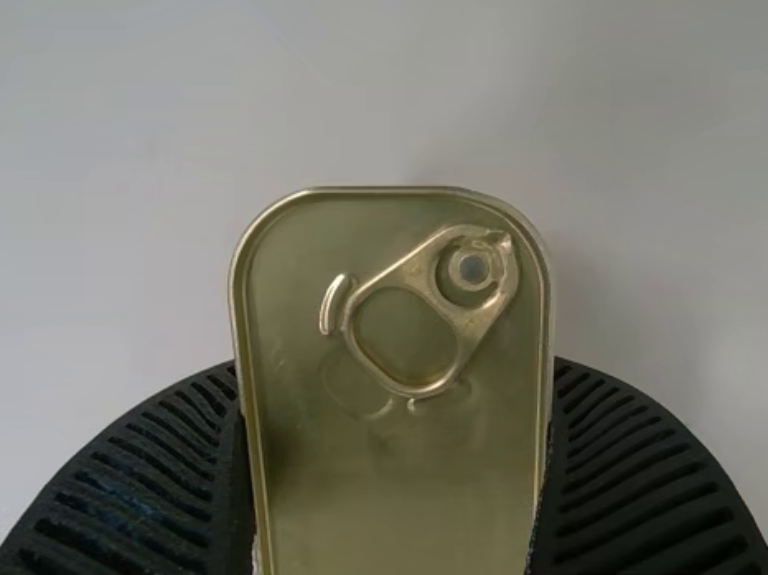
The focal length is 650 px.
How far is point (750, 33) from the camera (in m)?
0.178
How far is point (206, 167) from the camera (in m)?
0.190
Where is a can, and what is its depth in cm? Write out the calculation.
Pixel: (391, 308)
Opposite edges: (249, 440), (544, 440)
Size in pixels = 544 - 249 = 295 px
Actual size ≈ 4.8 cm
Depth = focal length × actual size / size in pixels = 650 × 4.8 / 295 = 10.6 cm
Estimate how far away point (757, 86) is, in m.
0.180
